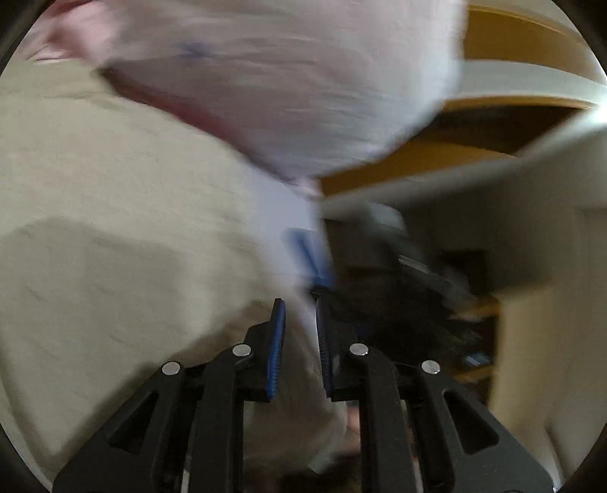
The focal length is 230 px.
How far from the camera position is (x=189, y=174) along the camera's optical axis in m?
0.139

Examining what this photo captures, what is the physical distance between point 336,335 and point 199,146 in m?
0.160

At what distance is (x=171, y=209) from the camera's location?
119 mm

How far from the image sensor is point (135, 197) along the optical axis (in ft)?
0.322

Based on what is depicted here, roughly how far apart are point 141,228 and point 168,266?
2.5 centimetres

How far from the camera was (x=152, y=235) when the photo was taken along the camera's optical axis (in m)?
0.104

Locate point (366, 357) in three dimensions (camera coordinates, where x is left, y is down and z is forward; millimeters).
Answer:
(-21, 34, 69)

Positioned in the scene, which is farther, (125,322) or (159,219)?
(159,219)

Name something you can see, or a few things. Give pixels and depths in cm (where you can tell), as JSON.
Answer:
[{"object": "cream knit", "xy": [114, 247], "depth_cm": 8.1}, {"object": "pink pillow", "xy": [285, 76]}]

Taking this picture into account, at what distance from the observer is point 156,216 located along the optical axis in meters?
0.109

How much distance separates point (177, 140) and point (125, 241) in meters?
0.088

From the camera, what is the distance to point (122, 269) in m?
0.083

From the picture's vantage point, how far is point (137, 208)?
0.098 metres

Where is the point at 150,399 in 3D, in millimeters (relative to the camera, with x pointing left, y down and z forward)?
(50, 48, 54)

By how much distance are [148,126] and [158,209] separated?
60mm

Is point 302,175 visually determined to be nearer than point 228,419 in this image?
No

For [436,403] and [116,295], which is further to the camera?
[116,295]

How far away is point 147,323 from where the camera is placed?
8.7 cm
